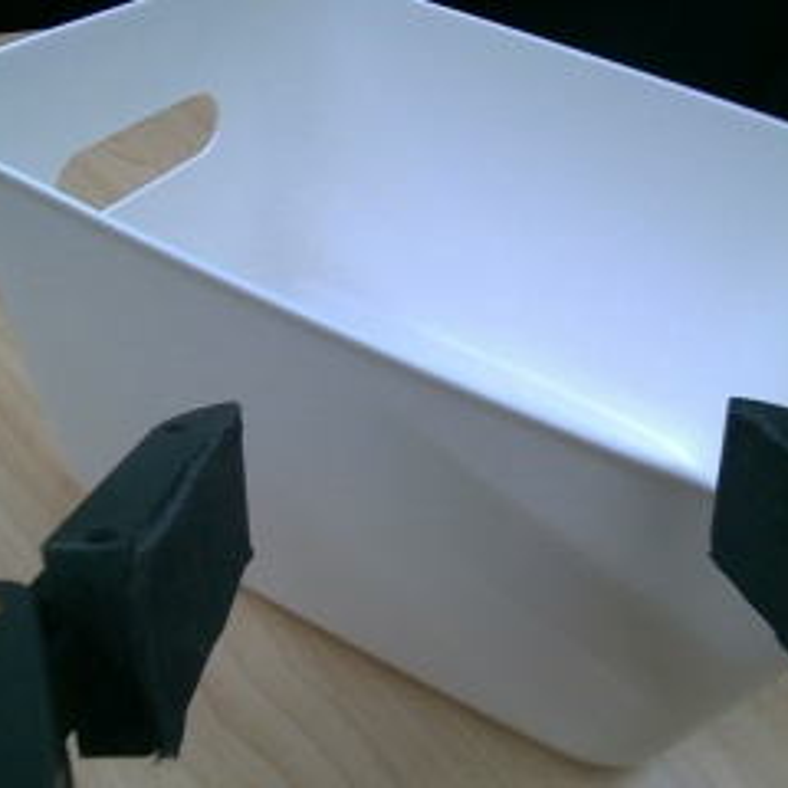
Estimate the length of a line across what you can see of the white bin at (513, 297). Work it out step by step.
True size ≈ 23.5 cm
Opposite edges: (348, 641), (553, 45)
Size in the image = √((553 − 348)² + (641 − 45)²) = 630 px
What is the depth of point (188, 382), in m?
0.19
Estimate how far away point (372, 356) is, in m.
0.14
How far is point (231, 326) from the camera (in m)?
0.17
